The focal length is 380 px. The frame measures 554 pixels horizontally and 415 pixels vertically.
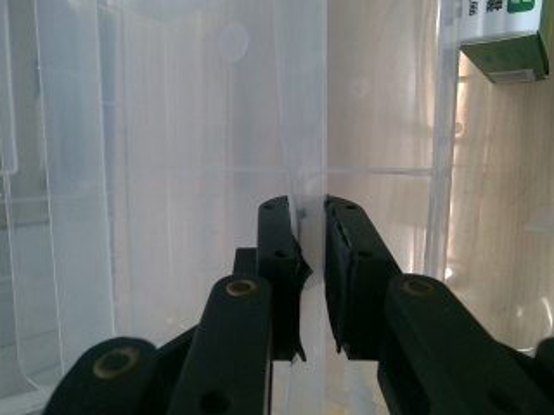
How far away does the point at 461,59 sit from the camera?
0.760 ft

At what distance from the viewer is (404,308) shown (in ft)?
0.219

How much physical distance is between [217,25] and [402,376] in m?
0.182

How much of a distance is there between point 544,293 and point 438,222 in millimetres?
70

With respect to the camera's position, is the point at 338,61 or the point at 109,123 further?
the point at 338,61

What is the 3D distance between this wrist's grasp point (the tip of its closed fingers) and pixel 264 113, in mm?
87

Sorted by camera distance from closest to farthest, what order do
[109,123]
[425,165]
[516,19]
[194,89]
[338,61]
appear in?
[516,19]
[194,89]
[109,123]
[425,165]
[338,61]

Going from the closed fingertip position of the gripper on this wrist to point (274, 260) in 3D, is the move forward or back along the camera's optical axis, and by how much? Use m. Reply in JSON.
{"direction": "back", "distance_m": 0.033}

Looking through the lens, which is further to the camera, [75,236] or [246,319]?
[75,236]

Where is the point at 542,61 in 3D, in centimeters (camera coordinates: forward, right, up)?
(16.8, 11.8, 6.5)

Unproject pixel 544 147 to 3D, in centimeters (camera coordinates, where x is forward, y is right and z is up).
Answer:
(21.3, 15.0, 3.4)

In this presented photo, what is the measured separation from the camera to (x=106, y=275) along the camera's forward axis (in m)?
0.250

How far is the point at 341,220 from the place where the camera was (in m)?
0.094

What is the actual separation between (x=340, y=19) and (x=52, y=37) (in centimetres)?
19.4

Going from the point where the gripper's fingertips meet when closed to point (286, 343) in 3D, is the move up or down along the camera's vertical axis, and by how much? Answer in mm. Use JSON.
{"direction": "down", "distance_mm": 24}

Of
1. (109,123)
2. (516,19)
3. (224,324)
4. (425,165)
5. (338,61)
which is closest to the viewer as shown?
(224,324)

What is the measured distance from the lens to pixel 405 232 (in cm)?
26.5

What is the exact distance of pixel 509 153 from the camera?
22.3 centimetres

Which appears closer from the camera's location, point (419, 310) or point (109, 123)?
point (419, 310)

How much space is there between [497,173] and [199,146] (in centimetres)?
17.7

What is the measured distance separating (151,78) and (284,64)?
135mm

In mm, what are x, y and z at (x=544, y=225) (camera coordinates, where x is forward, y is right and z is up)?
(217, 153, -10)

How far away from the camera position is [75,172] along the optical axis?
0.237m

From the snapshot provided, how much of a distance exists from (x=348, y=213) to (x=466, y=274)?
18.2 centimetres

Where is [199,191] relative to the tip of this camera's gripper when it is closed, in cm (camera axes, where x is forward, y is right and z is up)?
(9.7, -5.1, 1.5)

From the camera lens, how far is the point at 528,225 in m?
0.221

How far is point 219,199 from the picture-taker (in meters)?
0.204
